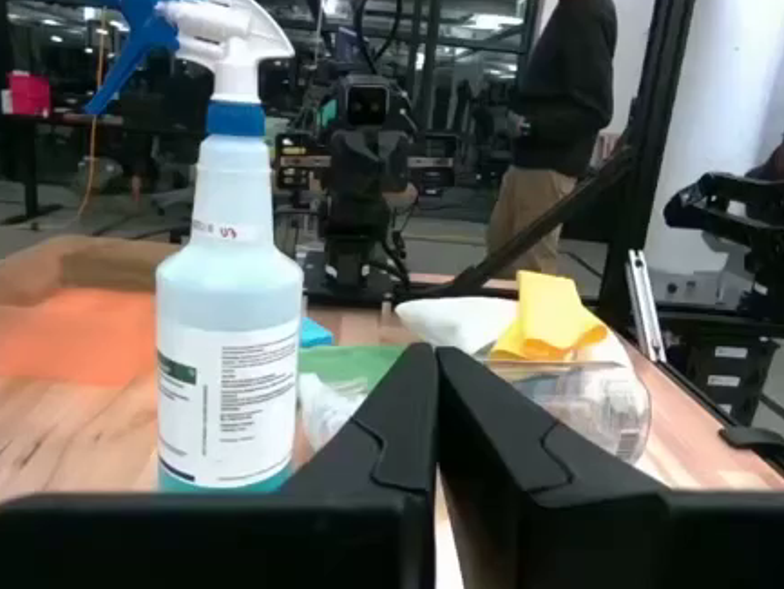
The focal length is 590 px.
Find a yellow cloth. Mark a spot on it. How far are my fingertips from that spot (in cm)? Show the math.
Where the fingertips would meet: pixel (440, 374), depth ≈ 11.0 cm
Yellow cloth: pixel (556, 328), depth ≈ 56.1 cm
Forward = object depth − fingertip depth = 56.1 − 11.0 = 45.1 cm
Right of the fingertips ≈ 15.3 cm
Down from the fingertips ≈ 3.5 cm
Straight-line distance = √(forward² + right² + down²) = √(45.1² + 15.3² + 3.5²) = 47.8 cm
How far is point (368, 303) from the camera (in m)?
0.77
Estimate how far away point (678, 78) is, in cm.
71.4
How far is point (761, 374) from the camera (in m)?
0.81
